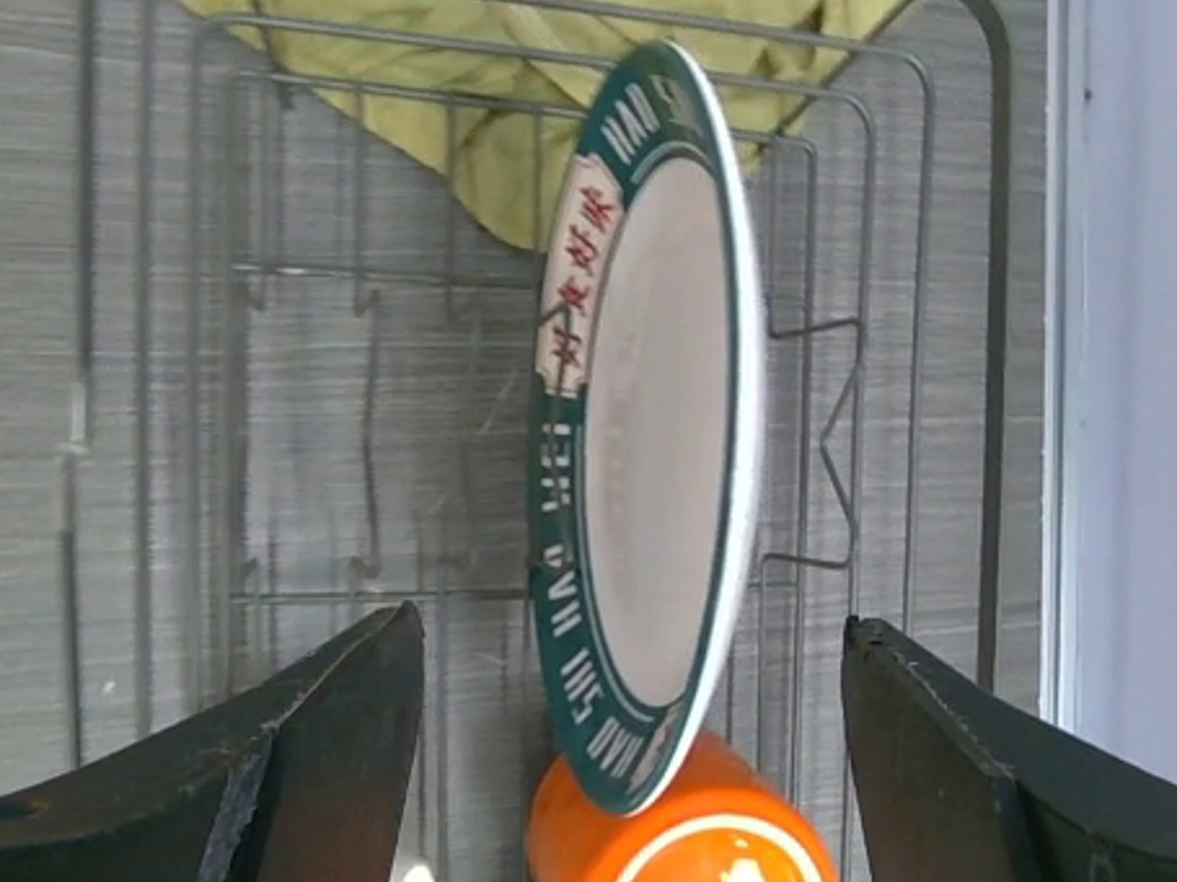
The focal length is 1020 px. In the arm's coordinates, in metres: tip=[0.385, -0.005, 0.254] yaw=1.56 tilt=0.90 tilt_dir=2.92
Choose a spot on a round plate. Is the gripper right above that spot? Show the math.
Round plate: pixel (611, 453)
Where the gripper would land: (476, 561)
Gap right in the picture ≈ 0.036 m
Gap up in the picture ≈ 0.037 m
Picture right, in the arm's axes = (cos(yaw), sin(yaw)) = (cos(1.56), sin(1.56)) = (0.011, 1.000)
Picture up, in the arm's axes = (-sin(yaw), cos(yaw)) = (-1.000, 0.011)
Move = gap right · picture right + gap up · picture up = 0.036 · (0.011, 1.000) + 0.037 · (-1.000, 0.011) = (-0.037, 0.036) m
Goal = tip + move = (0.385, -0.005) + (-0.037, 0.036) = (0.348, 0.031) m
Length of the move = √((-0.037)² + 0.036²) = 0.052 m
Lined up (within 0.02 m)? 0.052 ≥ 0.02, so no
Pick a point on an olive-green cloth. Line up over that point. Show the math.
Olive-green cloth: pixel (854, 11)
Where the gripper would land: (476, 561)
Gap right in the picture ≈ 0.128 m
Gap up in the picture ≈ 0.199 m
Picture right, in the arm's axes = (cos(yaw), sin(yaw)) = (cos(1.56), sin(1.56)) = (0.011, 1.000)
Picture up, in the arm's axes = (-sin(yaw), cos(yaw)) = (-1.000, 0.011)
Move = gap right · picture right + gap up · picture up = 0.128 · (0.011, 1.000) + 0.199 · (-1.000, 0.011) = (-0.198, 0.130) m
Goal = tip + move = (0.385, -0.005) + (-0.198, 0.130) = (0.187, 0.125) m
Length of the move = √((-0.198)² + 0.130²) = 0.237 m
Lined up already (within 0.02 m)? 0.237 ≥ 0.02, so no
